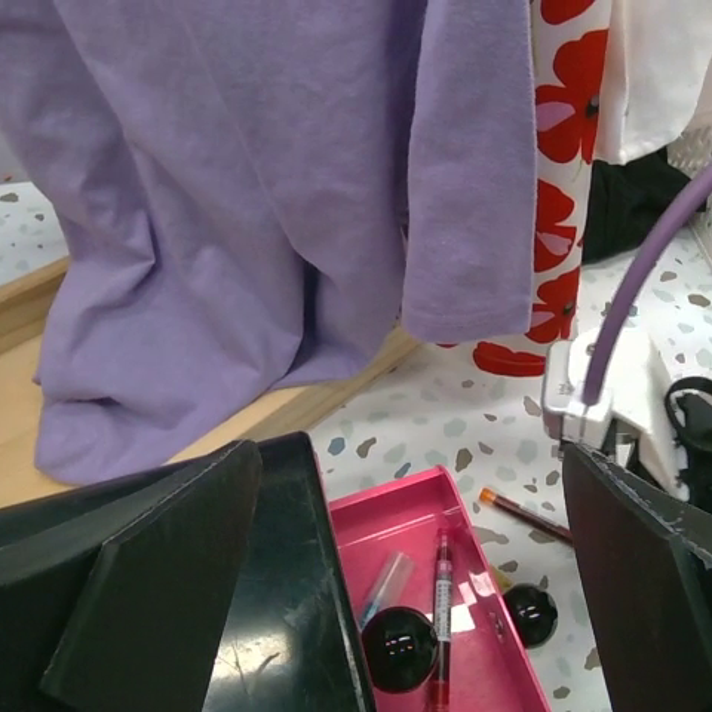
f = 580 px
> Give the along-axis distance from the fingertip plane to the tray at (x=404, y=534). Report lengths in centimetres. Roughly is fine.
Approx. 6 centimetres.
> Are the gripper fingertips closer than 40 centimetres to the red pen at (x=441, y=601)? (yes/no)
Yes.
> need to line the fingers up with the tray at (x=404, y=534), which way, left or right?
Left.
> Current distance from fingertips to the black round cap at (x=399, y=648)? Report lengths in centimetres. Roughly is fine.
Approx. 10 centimetres.
